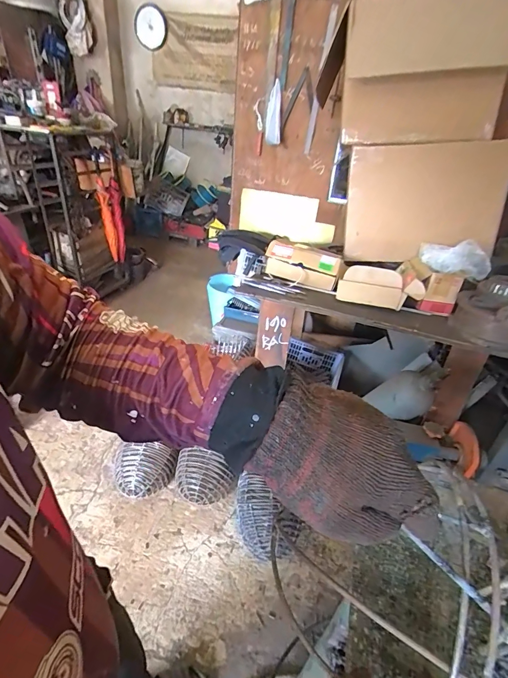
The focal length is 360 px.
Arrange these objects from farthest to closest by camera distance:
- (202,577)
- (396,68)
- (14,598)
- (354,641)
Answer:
(202,577) > (396,68) > (354,641) > (14,598)

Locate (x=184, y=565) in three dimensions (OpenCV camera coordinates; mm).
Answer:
(-229, 745, 1172)

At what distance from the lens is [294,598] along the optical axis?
44.83 inches

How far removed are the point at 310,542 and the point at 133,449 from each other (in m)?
0.749

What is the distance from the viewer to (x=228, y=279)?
2.241 metres

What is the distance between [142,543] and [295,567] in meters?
0.526

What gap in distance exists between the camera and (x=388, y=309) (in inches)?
45.75

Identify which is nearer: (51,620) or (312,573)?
(51,620)

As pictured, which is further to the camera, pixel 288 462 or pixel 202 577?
pixel 202 577

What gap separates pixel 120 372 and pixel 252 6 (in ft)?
6.474

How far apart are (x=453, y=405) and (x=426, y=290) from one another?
0.400 metres

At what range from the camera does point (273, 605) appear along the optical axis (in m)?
1.104

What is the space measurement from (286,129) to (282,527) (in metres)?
1.798

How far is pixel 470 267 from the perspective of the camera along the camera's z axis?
47.03 inches

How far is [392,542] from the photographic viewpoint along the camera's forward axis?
15.92 inches

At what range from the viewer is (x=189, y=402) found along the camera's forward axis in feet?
0.812

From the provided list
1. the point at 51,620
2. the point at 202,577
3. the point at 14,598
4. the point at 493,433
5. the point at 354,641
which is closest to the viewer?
the point at 14,598

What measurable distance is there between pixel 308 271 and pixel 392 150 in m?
0.483

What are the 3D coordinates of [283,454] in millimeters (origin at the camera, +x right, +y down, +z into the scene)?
(18, 71, 218)

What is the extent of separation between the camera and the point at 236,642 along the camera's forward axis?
39.99 inches

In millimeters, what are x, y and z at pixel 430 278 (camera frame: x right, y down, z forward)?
(558, -192, 1125)

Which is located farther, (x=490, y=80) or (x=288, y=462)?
(x=490, y=80)

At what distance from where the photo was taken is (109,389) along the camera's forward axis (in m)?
0.273
